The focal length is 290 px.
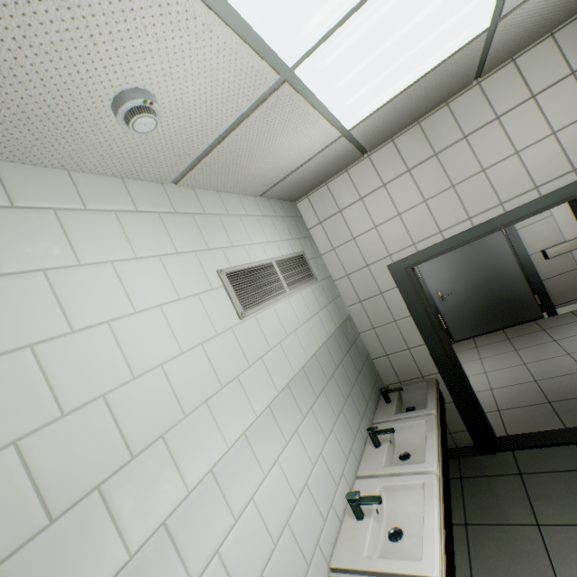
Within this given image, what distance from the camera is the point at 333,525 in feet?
5.63

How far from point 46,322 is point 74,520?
0.61m

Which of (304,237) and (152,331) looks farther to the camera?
(304,237)

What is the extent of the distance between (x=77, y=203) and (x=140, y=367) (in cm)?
75

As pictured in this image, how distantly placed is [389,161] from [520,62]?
1147mm

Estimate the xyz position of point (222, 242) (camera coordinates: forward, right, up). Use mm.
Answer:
(1938, -445, 312)

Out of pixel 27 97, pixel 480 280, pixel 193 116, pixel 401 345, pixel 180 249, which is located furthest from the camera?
pixel 480 280

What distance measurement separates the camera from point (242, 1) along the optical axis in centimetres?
92

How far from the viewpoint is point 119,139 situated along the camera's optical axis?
4.02ft

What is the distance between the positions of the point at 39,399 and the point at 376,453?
2.16 m

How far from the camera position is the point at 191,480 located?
1158mm

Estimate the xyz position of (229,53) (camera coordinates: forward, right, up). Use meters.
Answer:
(1.08, -0.22, 0.88)

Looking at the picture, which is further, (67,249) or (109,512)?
(67,249)

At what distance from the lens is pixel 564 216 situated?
15.4 ft

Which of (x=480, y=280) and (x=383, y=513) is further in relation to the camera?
(x=480, y=280)

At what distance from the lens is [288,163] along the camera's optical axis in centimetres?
224

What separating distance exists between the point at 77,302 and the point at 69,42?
0.81 m

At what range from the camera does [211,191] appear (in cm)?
207

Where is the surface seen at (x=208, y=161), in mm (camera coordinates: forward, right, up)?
(1704, -471, 748)

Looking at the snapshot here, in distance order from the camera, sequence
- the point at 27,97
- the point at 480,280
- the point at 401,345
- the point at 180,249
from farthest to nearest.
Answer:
the point at 480,280
the point at 401,345
the point at 180,249
the point at 27,97

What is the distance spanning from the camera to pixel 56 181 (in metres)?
1.20

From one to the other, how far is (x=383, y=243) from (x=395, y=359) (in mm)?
1279

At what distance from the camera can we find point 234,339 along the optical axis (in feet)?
5.48
